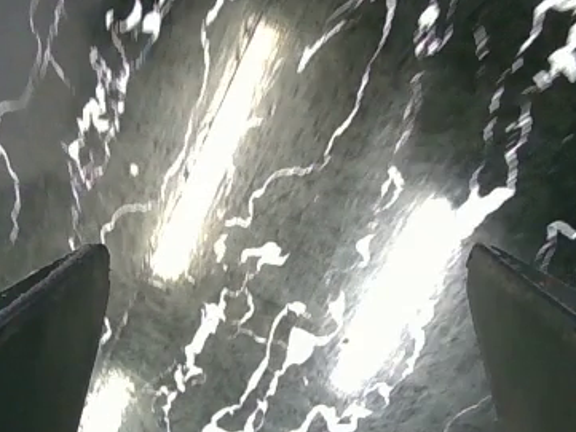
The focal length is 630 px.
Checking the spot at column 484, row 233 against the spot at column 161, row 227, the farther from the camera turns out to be the spot at column 161, row 227.
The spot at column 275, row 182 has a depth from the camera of 295 millimetres.
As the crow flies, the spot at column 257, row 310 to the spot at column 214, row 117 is 98 millimetres.
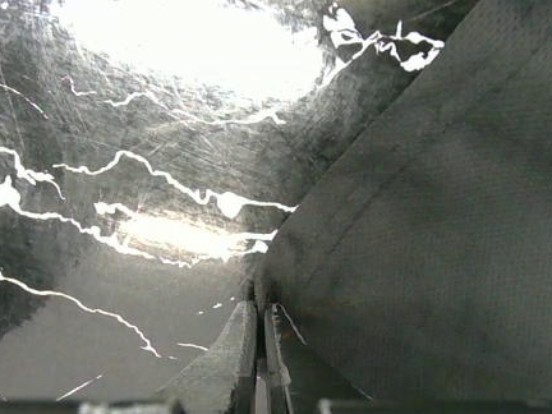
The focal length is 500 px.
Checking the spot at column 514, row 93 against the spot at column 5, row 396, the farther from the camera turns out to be the spot at column 5, row 396.
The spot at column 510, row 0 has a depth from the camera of 115 millimetres.
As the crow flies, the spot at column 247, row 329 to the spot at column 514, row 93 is 85 millimetres.
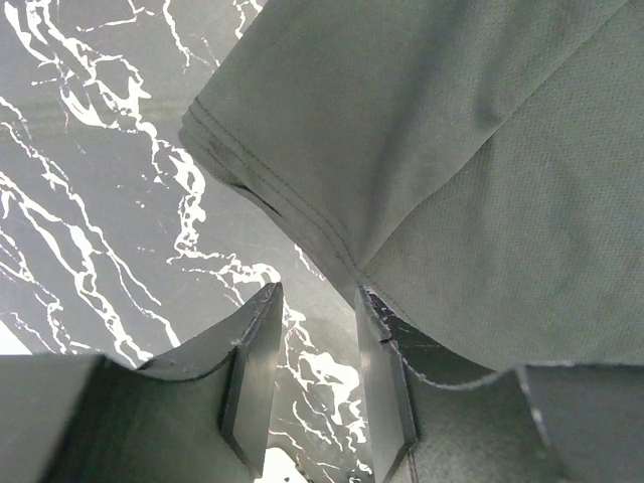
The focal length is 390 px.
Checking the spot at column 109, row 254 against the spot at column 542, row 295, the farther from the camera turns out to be the spot at column 109, row 254.
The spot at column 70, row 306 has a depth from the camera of 295 millimetres.
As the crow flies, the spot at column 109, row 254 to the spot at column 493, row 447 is 277 millimetres.
